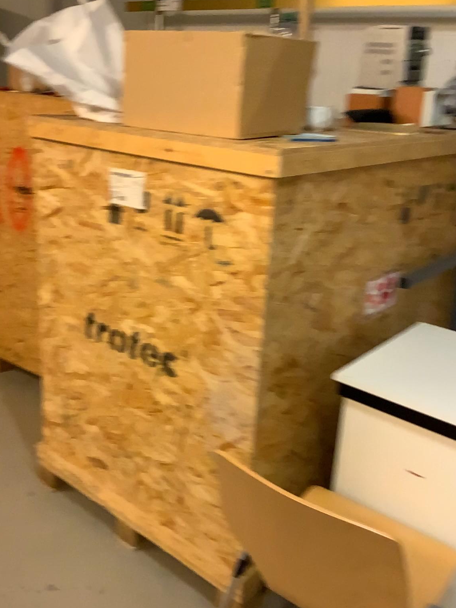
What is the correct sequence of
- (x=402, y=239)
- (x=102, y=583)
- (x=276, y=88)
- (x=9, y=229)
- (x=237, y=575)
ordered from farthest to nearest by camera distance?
(x=9, y=229)
(x=402, y=239)
(x=102, y=583)
(x=237, y=575)
(x=276, y=88)

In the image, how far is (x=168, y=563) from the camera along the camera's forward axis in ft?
6.92

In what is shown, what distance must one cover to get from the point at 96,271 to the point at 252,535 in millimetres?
952

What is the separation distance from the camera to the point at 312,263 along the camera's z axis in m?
1.82

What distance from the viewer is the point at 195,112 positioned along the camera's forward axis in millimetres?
1669

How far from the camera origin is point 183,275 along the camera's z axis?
5.68 feet

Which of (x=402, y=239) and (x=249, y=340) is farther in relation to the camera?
(x=402, y=239)

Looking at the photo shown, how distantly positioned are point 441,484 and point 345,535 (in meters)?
0.61

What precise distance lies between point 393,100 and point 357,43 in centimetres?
125

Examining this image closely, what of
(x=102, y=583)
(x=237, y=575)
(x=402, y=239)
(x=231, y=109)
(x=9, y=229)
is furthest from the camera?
(x=9, y=229)

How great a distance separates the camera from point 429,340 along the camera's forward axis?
2.08 metres

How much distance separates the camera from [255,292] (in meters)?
1.60

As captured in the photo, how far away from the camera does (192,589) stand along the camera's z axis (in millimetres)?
2024

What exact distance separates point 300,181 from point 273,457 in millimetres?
837

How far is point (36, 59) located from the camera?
75.6 inches

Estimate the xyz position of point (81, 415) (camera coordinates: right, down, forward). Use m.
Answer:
(-0.50, 0.38, 2.19)

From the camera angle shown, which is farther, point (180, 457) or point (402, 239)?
point (402, 239)

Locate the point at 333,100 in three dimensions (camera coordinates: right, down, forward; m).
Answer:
(0.59, -1.14, 3.57)

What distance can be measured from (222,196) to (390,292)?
3.19 feet

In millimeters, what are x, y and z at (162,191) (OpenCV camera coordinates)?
(-177, -305, 1707)

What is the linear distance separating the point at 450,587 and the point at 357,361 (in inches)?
25.1

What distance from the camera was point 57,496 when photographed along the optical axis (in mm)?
2397

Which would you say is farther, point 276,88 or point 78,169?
point 78,169
